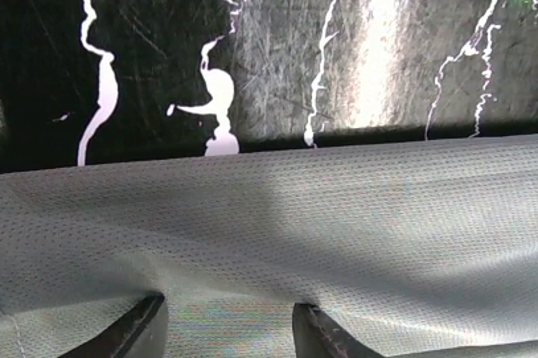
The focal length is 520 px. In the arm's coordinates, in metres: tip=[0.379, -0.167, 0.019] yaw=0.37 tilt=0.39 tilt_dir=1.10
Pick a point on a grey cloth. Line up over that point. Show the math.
Grey cloth: at (491, 262)
Where the gripper would land: (226, 310)
Error right in the image ≈ 0.086 m
Error up in the image ≈ 0.005 m
Image right, in the arm's axes = (cos(yaw), sin(yaw)) = (cos(0.37), sin(0.37)) = (0.932, 0.362)
Image up, in the arm's axes = (-sin(yaw), cos(yaw)) = (-0.362, 0.932)
Move = error right × image right + error up × image up = 0.086 × (0.932, 0.362) + 0.005 × (-0.362, 0.932) = (0.078, 0.036) m
Goal = tip + move = (0.379, -0.167) + (0.078, 0.036) = (0.457, -0.131) m
Length of the move = √(0.078² + 0.036²) = 0.086 m
Lined up already (within 0.02 m)? 0.086 ≥ 0.02, so no
